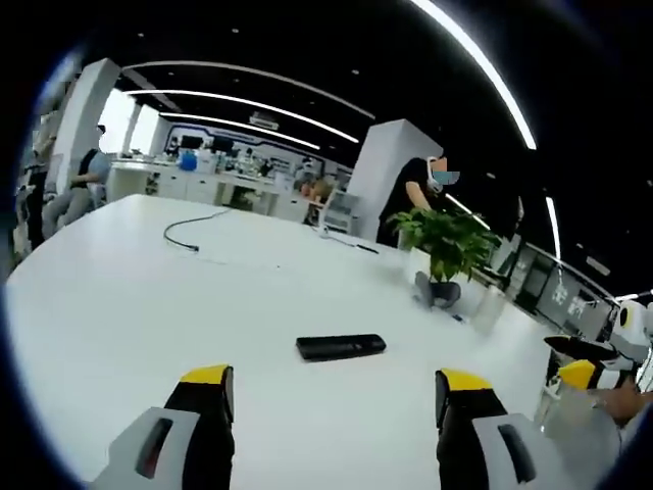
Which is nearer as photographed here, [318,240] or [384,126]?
[318,240]

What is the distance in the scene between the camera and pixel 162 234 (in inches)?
17.17

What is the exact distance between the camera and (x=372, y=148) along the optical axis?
3208mm

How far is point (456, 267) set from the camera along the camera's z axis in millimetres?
619

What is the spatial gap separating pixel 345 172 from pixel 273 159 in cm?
206.6

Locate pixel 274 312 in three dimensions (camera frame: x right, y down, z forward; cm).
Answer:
(-10.6, 8.3, 34.5)

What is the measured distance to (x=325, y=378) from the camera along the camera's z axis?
25.0 centimetres

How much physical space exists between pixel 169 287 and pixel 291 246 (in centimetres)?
44.9

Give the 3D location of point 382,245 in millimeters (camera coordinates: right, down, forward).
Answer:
(270, -108, 1296)

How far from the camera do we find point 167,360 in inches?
6.68

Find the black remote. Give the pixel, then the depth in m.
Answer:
(341, 346), 0.305 m

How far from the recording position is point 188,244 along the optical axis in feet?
1.45

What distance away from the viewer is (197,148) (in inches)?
141.43

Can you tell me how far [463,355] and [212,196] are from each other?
2.68 m

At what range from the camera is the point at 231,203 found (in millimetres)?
4193

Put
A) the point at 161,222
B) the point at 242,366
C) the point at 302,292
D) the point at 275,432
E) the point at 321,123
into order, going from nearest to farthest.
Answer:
the point at 275,432
the point at 242,366
the point at 302,292
the point at 161,222
the point at 321,123

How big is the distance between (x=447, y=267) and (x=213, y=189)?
251.4cm

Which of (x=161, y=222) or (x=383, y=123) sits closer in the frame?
(x=161, y=222)

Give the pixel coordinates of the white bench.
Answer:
(122, 306)
